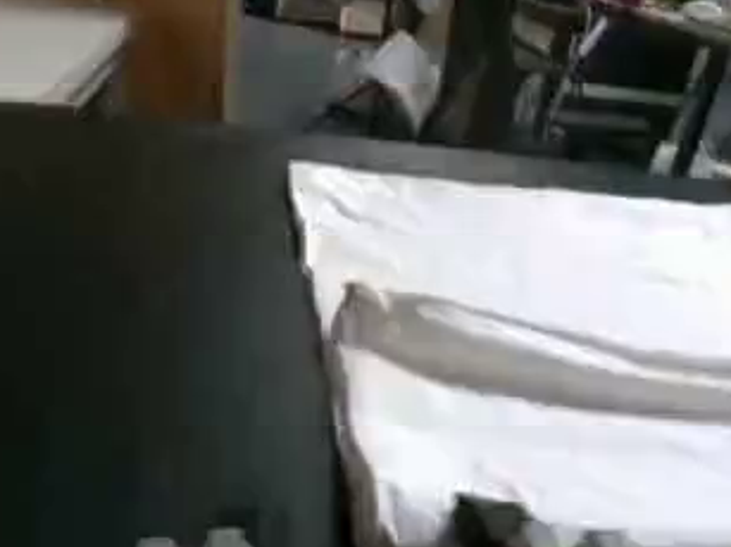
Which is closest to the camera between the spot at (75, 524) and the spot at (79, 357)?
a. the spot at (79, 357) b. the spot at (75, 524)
b
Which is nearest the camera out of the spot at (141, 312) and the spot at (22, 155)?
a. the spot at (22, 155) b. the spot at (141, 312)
b
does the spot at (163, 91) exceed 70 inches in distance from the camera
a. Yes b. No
b
